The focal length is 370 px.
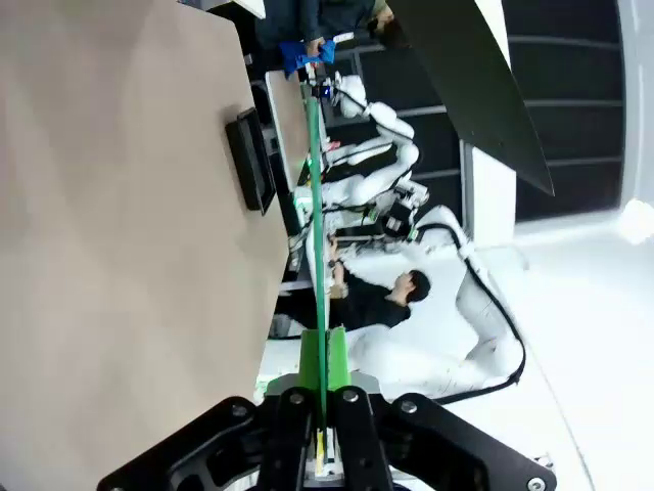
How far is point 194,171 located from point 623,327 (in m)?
4.159

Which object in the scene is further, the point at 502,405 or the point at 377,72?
the point at 377,72

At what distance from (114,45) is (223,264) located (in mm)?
332

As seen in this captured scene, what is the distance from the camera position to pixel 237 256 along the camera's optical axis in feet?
1.929

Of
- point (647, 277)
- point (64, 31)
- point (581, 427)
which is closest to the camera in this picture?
point (64, 31)

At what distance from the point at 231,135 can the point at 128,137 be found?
0.304m

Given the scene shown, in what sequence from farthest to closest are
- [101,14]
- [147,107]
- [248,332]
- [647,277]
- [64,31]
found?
[647,277] → [248,332] → [147,107] → [101,14] → [64,31]

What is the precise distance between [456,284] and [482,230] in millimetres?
973

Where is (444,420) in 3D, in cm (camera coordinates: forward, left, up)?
(9.5, -3.4, -4.9)

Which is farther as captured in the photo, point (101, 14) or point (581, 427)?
point (581, 427)

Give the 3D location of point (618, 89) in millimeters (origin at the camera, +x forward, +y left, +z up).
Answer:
(3719, -4163, 2300)

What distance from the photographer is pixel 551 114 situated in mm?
4036

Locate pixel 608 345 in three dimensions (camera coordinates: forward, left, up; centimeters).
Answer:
(279.8, -275.8, -92.1)

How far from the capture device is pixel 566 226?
4.683 m

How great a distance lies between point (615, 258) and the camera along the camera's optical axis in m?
3.828

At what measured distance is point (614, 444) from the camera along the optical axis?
196.5cm

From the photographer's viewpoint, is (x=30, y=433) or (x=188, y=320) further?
(x=188, y=320)

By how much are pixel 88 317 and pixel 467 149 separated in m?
4.679

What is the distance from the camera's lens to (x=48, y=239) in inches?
8.01

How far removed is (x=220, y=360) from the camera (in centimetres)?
46.0

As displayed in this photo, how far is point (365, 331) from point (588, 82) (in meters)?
5.081

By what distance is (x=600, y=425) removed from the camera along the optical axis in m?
2.166

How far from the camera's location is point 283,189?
1.719 m
